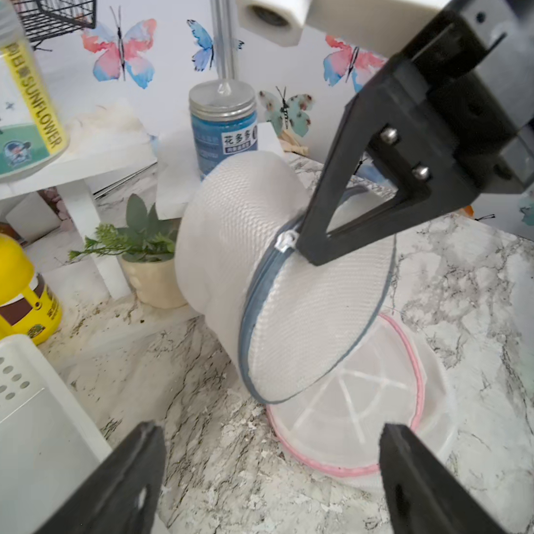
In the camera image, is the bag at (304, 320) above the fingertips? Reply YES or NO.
YES.

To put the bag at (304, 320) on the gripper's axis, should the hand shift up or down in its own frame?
Down.

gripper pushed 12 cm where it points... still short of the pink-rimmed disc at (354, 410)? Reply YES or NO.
YES.

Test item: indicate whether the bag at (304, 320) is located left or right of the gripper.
Right.

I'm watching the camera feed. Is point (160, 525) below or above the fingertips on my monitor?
Below.

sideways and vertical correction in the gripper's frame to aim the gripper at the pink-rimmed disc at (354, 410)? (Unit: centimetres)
Right by 7.9 cm, down by 17.0 cm.

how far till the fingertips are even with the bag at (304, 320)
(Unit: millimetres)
About 92 mm.

